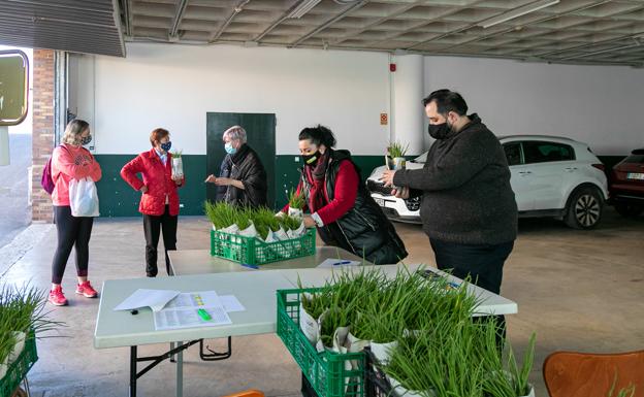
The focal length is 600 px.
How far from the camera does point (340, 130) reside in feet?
41.2

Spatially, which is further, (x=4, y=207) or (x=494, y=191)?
(x=4, y=207)

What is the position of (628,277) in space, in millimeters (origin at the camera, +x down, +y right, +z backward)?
(889, 3424, -6738)

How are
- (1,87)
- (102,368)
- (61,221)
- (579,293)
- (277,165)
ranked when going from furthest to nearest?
(277,165) → (579,293) → (61,221) → (102,368) → (1,87)

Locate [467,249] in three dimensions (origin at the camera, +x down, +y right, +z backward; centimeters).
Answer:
(28, 80, -331)

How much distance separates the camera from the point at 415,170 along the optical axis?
3385 mm

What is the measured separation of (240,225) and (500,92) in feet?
37.0

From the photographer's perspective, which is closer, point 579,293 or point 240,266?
point 240,266

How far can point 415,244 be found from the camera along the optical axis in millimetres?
8766

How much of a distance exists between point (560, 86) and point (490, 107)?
1.99 metres

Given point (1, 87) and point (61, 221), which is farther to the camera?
point (61, 221)

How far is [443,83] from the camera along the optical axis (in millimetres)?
13203

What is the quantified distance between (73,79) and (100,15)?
3.82 meters

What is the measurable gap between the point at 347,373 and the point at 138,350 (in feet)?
10.2

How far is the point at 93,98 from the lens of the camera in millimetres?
11188

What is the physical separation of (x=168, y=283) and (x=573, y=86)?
13601 millimetres

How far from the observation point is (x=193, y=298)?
8.14 feet

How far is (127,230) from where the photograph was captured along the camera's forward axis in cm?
993

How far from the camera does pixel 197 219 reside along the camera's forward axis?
11.5 m

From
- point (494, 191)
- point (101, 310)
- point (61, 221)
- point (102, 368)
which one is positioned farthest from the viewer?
point (61, 221)

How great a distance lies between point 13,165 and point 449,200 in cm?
1896

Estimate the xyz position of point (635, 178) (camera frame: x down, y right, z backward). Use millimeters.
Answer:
(-341, 5445, -10469)

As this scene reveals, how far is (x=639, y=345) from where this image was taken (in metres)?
4.45
